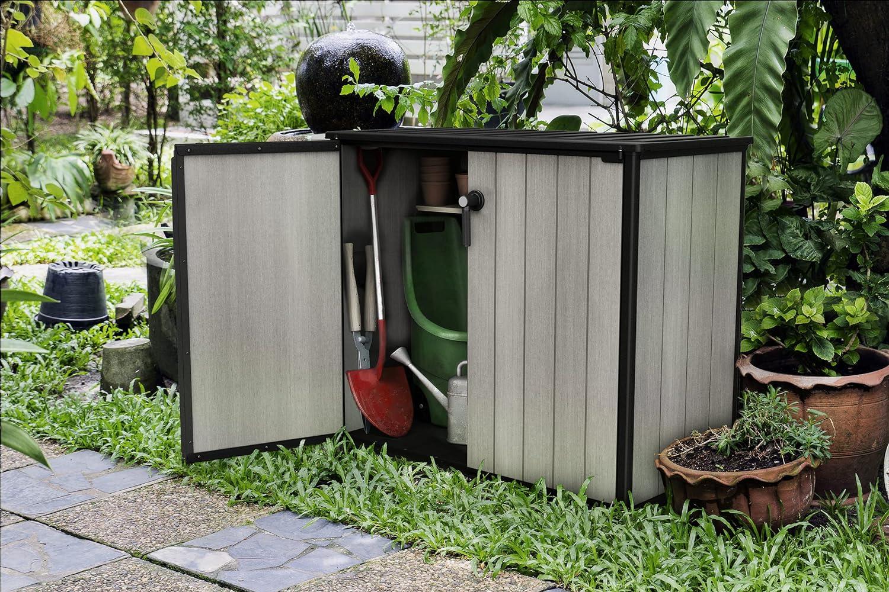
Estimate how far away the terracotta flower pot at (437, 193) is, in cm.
382.0
